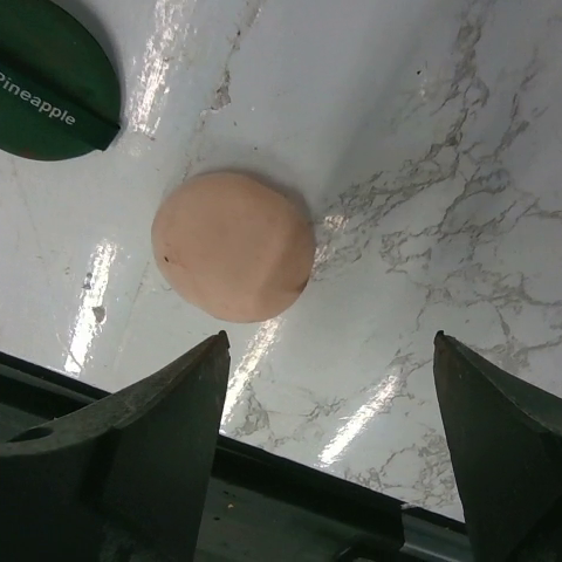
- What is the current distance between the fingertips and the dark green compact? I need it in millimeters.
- 117 mm
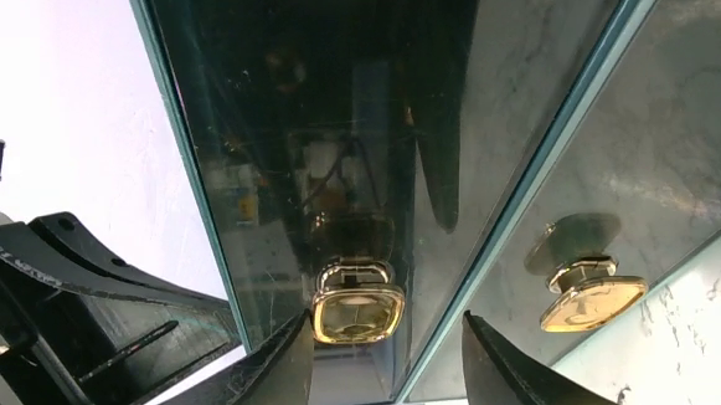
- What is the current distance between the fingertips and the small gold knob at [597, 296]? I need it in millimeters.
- 69 mm
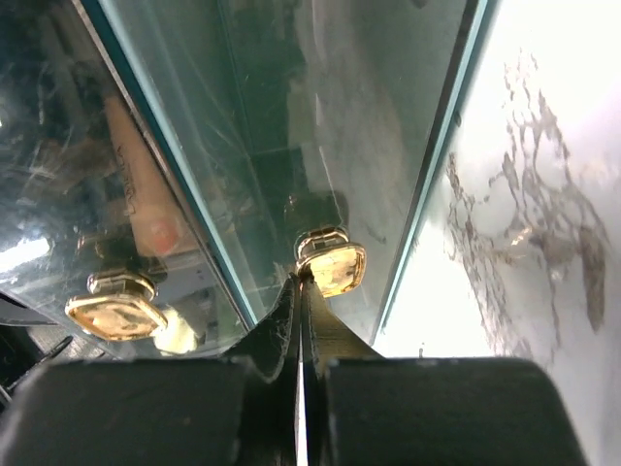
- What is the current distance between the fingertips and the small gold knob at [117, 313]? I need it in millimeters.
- 71 mm
